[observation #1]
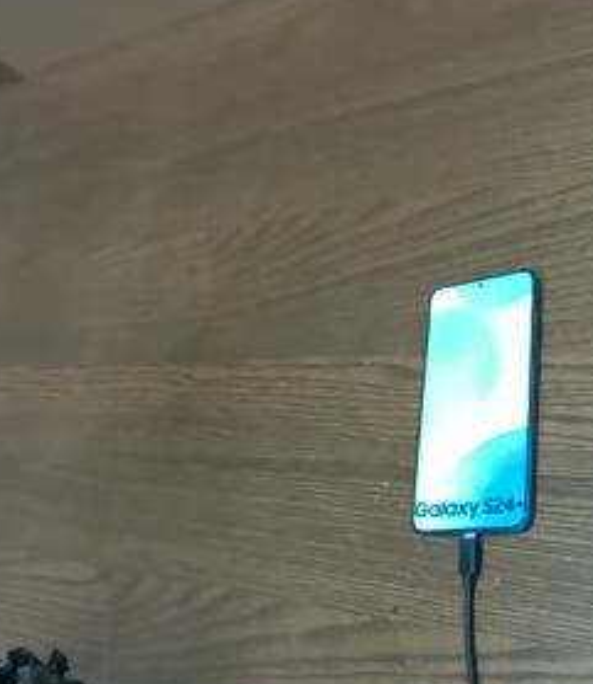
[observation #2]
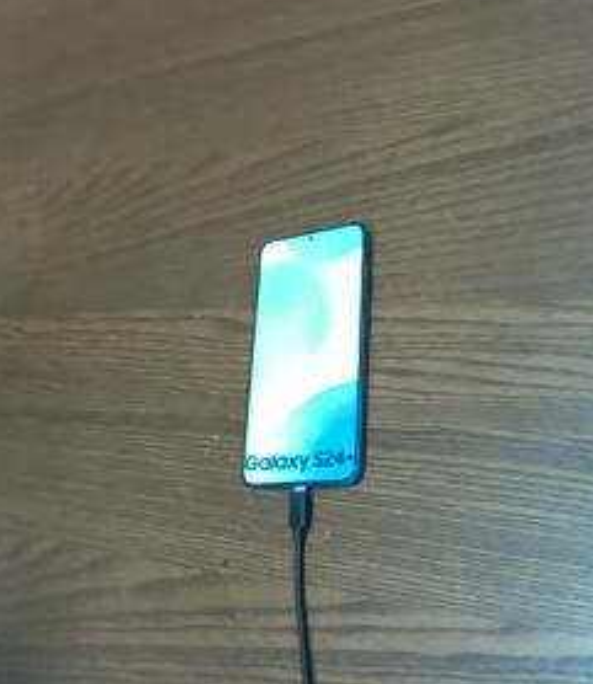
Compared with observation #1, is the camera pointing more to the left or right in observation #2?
right
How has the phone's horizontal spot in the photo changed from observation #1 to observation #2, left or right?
left
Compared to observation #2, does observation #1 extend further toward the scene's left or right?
left
